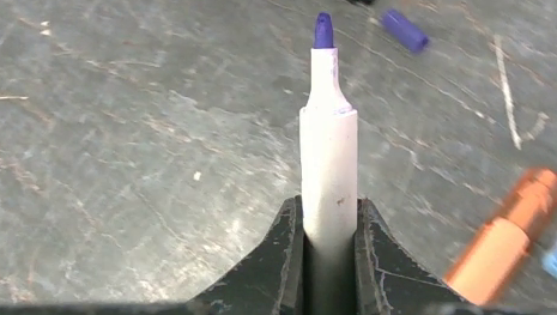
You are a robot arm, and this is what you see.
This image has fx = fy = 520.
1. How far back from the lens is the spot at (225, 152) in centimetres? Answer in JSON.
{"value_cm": 31.9}
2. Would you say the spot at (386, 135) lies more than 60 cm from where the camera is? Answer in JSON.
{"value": false}
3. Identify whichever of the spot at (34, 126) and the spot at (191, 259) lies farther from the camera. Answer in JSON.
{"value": "spot at (34, 126)"}
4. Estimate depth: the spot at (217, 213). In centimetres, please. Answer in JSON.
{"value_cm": 31.0}
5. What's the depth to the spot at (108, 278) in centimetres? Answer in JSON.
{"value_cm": 31.8}
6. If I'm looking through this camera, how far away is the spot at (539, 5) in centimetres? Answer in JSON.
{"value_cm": 29.1}
